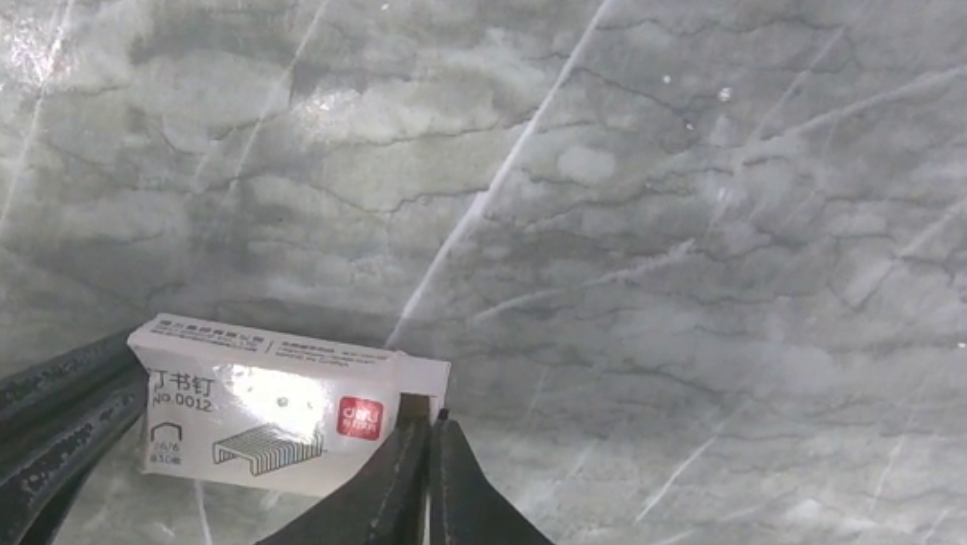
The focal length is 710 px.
fingertips to the small white box located at column 252, row 407: 3.7 cm
